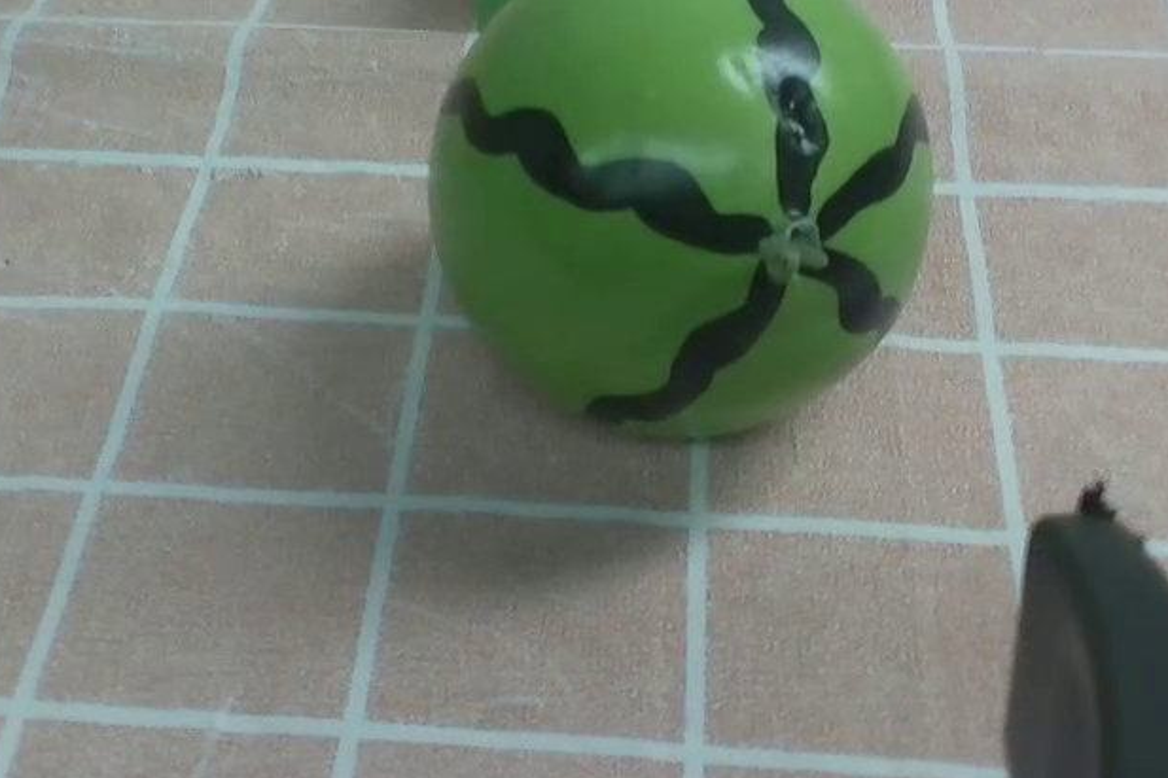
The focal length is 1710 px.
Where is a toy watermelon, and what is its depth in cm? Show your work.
Location: (680, 135)
Opposite edges: (449, 91), (913, 282)
Size in pixels = sqrt((913 - 449)**2 + (282 - 91)**2) = 502 px
Actual size ~ 7.4 cm
Distance from the camera = focal length * actual size / size in pixels = 1710 * 7.4 / 502 = 25.2 cm
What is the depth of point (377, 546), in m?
0.27
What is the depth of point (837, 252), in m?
0.24
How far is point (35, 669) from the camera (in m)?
0.26
